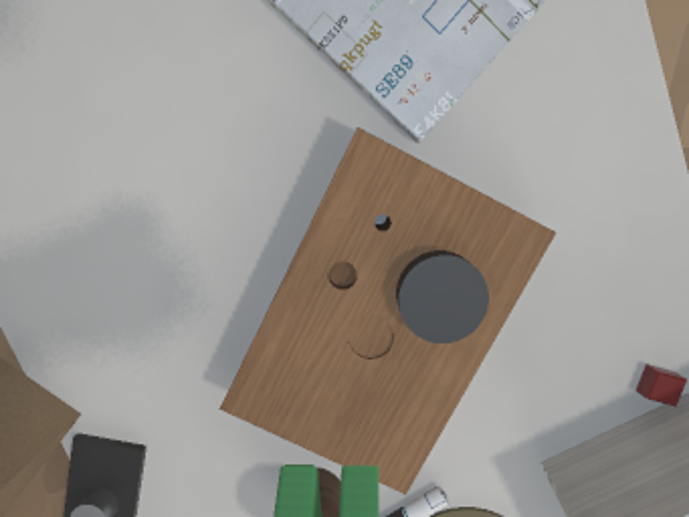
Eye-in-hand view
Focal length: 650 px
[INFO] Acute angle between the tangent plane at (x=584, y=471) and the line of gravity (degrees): 0
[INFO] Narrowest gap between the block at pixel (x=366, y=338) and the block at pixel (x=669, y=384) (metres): 0.109
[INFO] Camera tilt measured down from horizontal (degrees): 82
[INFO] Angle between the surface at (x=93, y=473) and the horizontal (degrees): 0
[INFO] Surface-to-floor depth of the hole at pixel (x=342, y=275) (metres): 0.011
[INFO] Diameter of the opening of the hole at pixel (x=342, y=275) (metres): 0.016
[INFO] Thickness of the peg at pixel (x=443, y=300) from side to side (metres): 0.047
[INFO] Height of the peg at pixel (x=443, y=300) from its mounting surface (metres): 0.020
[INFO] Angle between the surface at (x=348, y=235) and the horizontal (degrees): 0
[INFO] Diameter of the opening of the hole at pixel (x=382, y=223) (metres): 0.009
